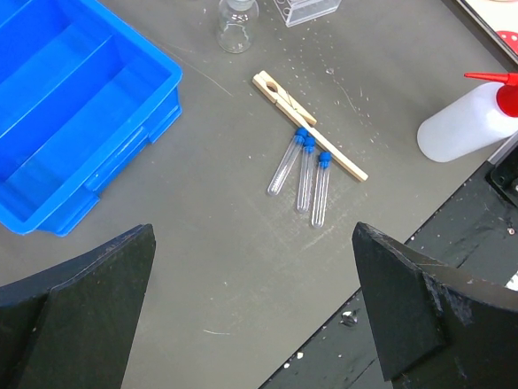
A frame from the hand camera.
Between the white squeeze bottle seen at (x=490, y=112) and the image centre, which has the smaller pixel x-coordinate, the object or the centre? the centre
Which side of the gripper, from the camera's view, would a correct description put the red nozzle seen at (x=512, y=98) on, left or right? right
